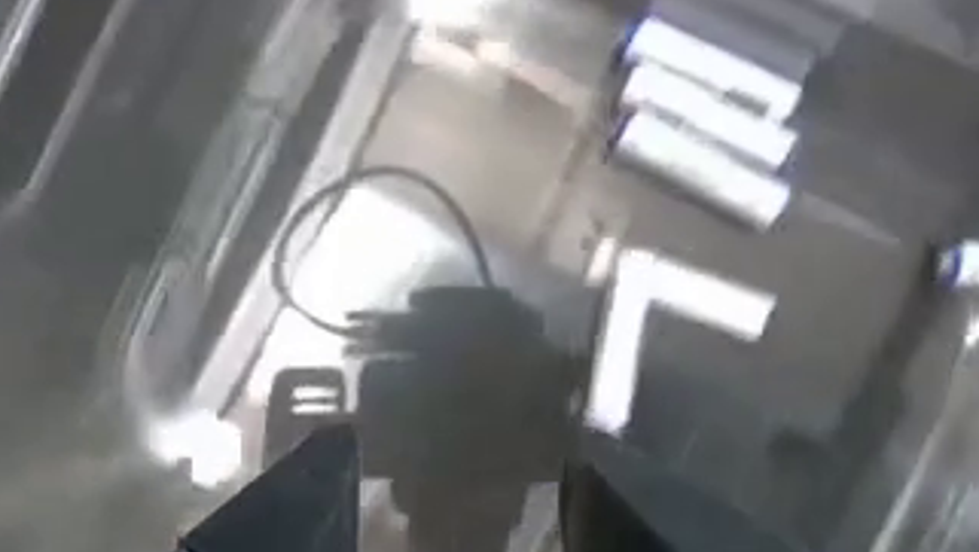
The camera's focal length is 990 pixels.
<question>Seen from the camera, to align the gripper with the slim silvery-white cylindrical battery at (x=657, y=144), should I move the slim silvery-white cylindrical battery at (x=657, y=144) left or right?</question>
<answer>left</answer>
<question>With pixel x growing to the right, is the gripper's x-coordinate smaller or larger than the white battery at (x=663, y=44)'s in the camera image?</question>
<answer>smaller</answer>
